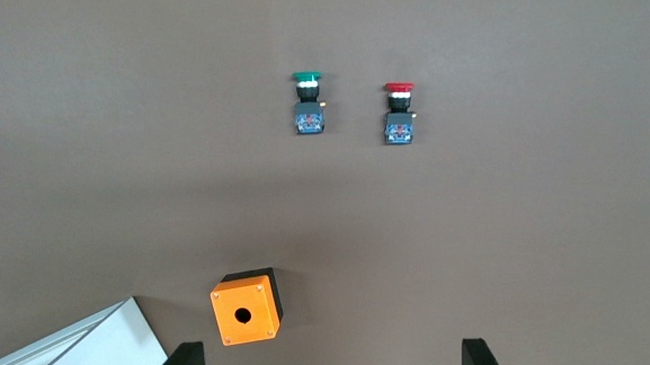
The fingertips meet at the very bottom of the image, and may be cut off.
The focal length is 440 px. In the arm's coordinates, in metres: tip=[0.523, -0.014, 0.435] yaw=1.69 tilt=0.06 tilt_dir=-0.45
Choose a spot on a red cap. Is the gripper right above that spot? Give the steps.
Red cap: at (394, 86)
Spot straight below the gripper: (362, 177)
Error right in the picture ≈ 0.043 m
Error up in the picture ≈ 0.122 m
Picture right, in the arm's axes = (cos(yaw), sin(yaw)) = (cos(1.69), sin(1.69)) = (-0.119, 0.993)
Picture up, in the arm's axes = (-sin(yaw), cos(yaw)) = (-0.993, -0.119)
Move = error right × picture right + error up × picture up = 0.043 × (-0.119, 0.993) + 0.122 × (-0.993, -0.119) = (-0.126, 0.028) m
New position = tip + move = (0.523, -0.014) + (-0.126, 0.028) = (0.397, 0.014) m
Length of the move = √((-0.126)² + 0.028²) = 0.129 m
Lined up (within 0.02 m)? 0.129 ≥ 0.02, so no
